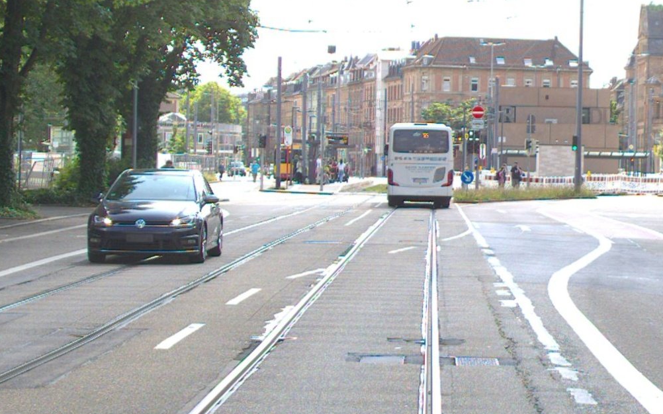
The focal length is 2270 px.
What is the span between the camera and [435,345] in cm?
1997

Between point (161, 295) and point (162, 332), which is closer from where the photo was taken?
point (162, 332)

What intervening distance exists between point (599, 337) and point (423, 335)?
164 cm

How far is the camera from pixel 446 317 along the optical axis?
23.7 metres

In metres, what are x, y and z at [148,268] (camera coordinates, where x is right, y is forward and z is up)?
(-2.56, 31.90, -0.86)

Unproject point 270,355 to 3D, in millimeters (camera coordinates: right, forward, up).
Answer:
(-497, 18704, -1212)

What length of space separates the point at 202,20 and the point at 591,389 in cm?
6006

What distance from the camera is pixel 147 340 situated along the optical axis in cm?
1969

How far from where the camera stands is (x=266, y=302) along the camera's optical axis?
81.8 ft

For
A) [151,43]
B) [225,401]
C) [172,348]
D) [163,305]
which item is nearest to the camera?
[225,401]

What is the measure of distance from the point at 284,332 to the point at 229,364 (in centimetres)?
358

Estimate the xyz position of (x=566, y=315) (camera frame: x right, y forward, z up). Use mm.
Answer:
(2491, 23991, -1146)

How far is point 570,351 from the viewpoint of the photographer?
1972 centimetres

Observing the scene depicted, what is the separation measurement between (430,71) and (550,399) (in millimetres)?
62581

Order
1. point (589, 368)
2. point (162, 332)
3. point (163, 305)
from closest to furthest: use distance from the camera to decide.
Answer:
point (589, 368), point (162, 332), point (163, 305)

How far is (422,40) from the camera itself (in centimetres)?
7780

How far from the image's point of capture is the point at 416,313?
23739 millimetres

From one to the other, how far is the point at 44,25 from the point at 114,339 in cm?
4062

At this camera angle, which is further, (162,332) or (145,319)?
(145,319)

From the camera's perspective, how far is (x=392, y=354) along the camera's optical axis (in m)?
18.9

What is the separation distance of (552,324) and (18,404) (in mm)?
9104

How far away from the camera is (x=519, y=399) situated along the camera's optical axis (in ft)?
50.4
